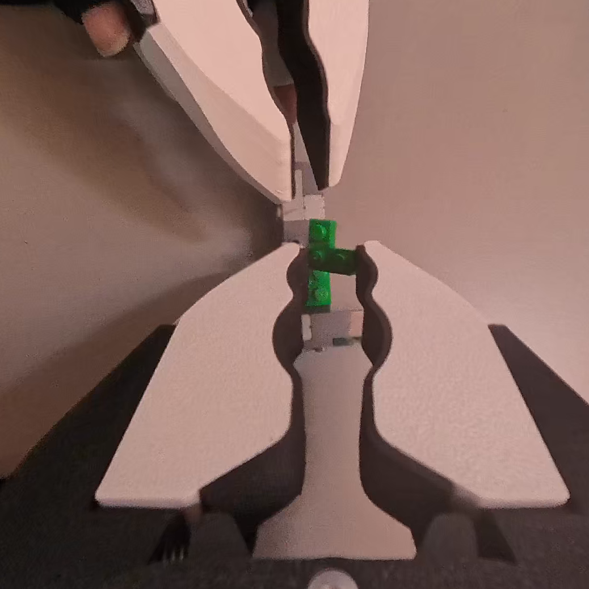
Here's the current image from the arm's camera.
Give me the depth of the surface at x=304, y=133.
141 millimetres
Guess how far the surface at x=360, y=360 is from the lens.
189 millimetres
Tell me which of the surface at x=526, y=47 and the surface at x=131, y=405 sits nearer to the lens.
the surface at x=131, y=405
Could you check if the surface at x=437, y=169 is closer to the camera than 380 millimetres?
yes
What's the camera depth reading for the surface at x=420, y=280?
106 millimetres
What's the z-distance of the surface at x=444, y=102 from the camera?
209 millimetres
